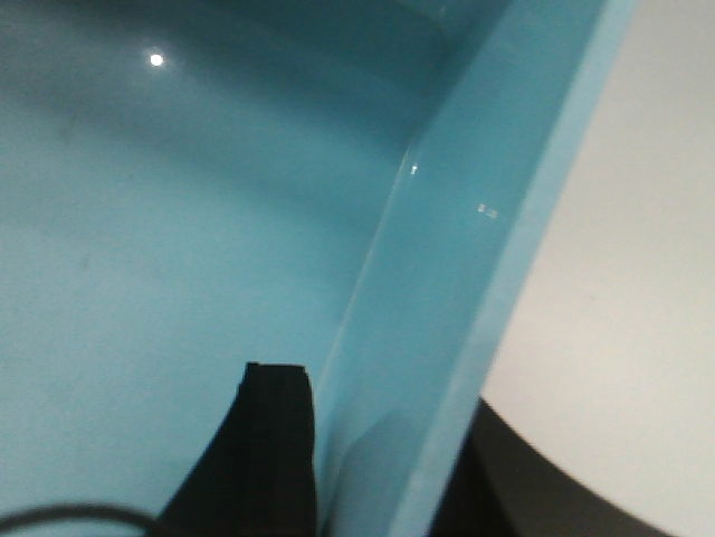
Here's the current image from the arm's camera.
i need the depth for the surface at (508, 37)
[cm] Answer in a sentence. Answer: In camera coordinates, the surface at (508, 37) has a depth of 12.3 cm.
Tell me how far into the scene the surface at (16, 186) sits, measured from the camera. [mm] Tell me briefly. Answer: The surface at (16, 186) is at a depth of 177 mm.
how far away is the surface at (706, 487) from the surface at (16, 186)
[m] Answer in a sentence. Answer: The vector from the surface at (16, 186) to the surface at (706, 487) has a length of 0.275 m.
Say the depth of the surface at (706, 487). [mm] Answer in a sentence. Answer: Measured from the camera, the surface at (706, 487) is 220 mm away.
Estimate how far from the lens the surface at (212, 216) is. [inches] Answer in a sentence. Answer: The camera is separated from the surface at (212, 216) by 7.7 in.
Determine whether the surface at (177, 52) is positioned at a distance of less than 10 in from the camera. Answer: yes
